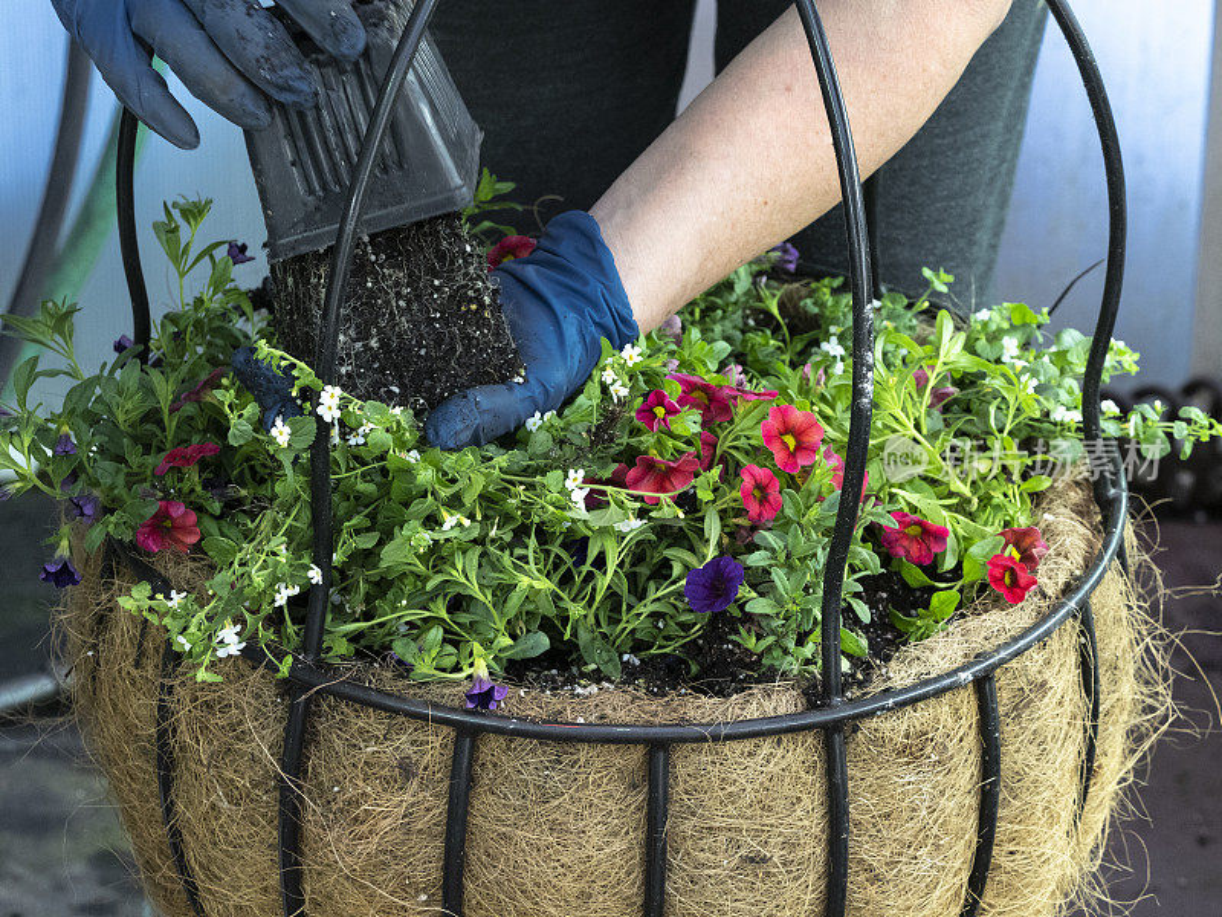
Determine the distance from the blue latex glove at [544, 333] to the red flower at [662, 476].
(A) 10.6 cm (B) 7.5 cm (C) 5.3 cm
A
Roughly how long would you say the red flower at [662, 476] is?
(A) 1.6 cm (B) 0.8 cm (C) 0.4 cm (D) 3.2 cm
D
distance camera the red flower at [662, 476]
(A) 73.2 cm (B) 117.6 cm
A
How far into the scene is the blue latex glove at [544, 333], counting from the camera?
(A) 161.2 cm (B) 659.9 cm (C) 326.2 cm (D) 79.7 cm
D
